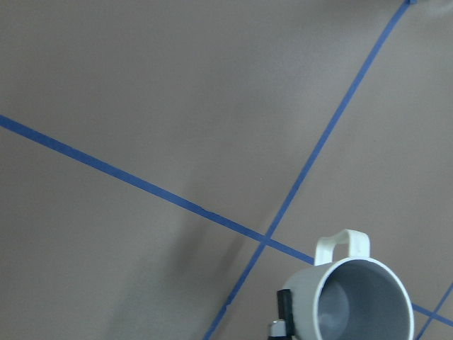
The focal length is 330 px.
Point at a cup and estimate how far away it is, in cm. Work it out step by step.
Location: (351, 297)
Opposite edges: (284, 284), (402, 284)
Span in the image = 402 - 284 = 118 px
Physical span ≈ 8.8 cm
Distance = focal length × physical span / span in the image = 330 × 8.8 / 118 = 24.6 cm
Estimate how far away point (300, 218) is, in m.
0.438
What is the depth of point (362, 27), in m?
0.400
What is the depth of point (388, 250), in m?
0.501
